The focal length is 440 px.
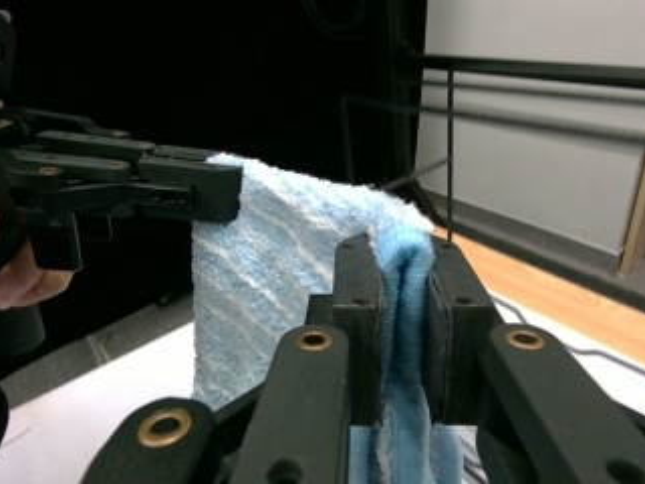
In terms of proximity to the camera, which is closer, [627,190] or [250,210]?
[250,210]

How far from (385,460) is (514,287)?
48.1 cm

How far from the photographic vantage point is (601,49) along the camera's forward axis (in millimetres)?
1131

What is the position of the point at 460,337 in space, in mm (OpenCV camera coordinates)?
(24, 17, 75)

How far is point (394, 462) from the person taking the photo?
90mm

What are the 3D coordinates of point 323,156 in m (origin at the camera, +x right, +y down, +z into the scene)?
(0.007, -0.318, 1.633)

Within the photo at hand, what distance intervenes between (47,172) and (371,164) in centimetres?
162.9

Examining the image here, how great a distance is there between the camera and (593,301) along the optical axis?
0.474 meters

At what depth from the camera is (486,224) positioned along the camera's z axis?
1713 millimetres

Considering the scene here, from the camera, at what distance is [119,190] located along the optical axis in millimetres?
174

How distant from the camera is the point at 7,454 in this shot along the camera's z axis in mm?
402

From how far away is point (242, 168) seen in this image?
18.3 centimetres

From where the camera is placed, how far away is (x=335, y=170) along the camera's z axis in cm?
169.8

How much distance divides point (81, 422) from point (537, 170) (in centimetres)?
147.1

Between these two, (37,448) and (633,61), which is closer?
(37,448)

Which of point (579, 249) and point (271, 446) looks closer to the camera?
point (271, 446)

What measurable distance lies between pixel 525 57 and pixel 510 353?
1.505m

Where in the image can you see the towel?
[273, 263]
